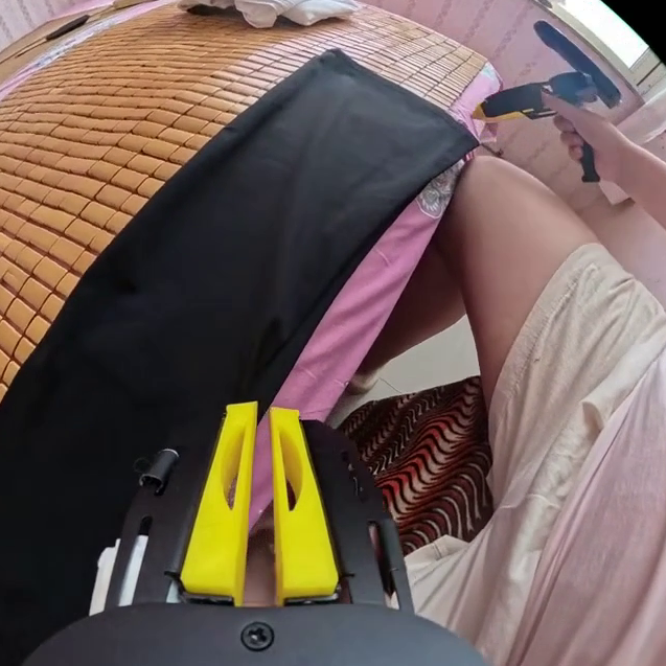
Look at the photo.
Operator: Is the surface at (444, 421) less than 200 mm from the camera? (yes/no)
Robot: no
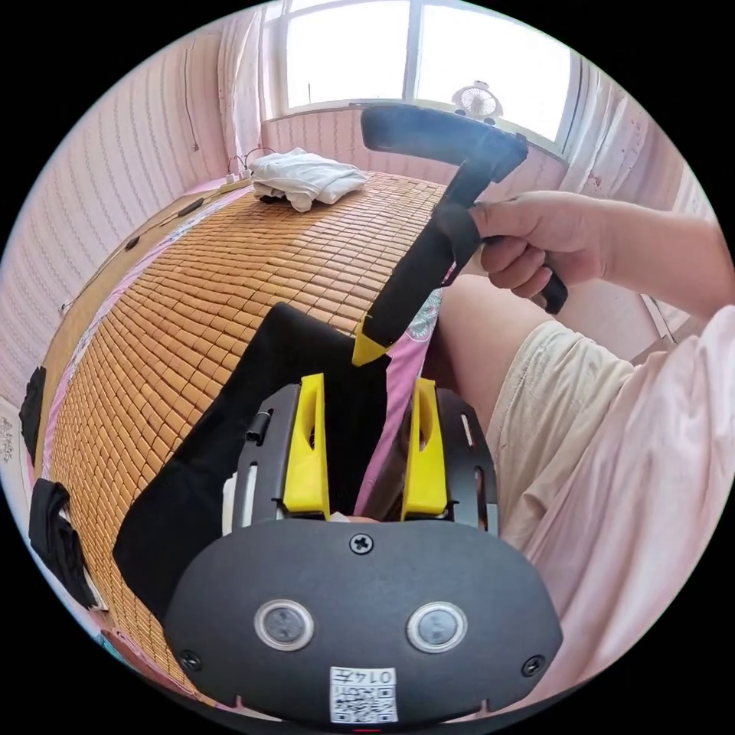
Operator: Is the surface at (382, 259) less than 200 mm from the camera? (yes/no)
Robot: no
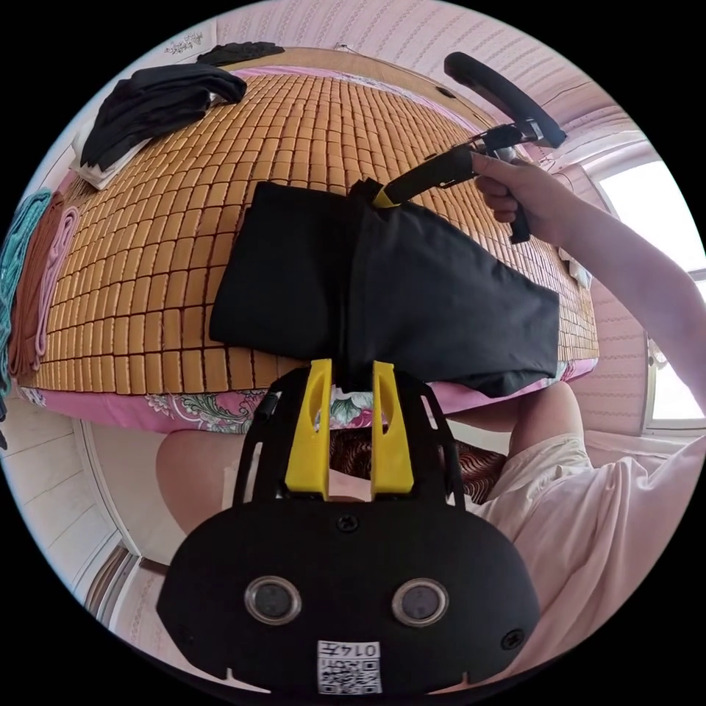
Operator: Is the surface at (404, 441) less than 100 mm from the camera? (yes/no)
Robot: yes
